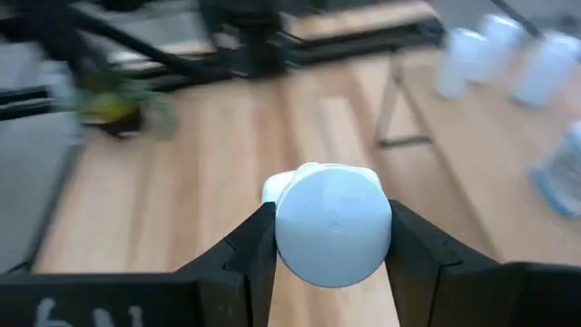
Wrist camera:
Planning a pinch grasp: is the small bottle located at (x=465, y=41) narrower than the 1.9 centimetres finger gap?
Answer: No.
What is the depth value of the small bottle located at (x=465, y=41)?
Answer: About 28.3 centimetres.
